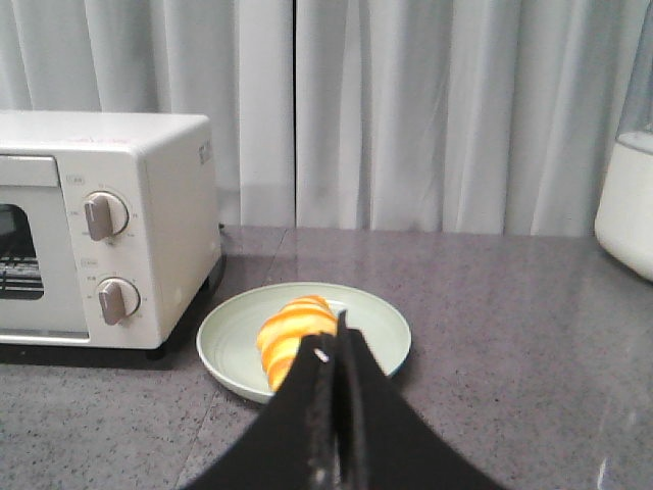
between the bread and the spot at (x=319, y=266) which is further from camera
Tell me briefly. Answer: The spot at (x=319, y=266) is the more distant one.
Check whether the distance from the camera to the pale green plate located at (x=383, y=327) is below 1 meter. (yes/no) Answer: yes
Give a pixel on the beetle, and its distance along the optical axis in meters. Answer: I don't see the beetle anywhere in the frame.
